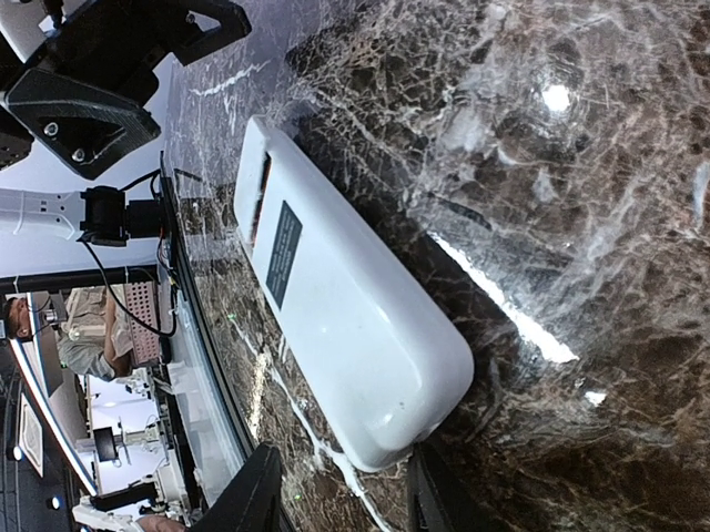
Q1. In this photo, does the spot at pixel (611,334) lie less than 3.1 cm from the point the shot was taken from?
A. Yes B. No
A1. B.

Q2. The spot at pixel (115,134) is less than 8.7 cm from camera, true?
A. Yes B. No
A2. B.

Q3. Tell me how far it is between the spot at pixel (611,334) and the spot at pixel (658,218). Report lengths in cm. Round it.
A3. 2 cm

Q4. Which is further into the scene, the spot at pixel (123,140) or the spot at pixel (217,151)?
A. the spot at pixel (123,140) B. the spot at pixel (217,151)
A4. B.

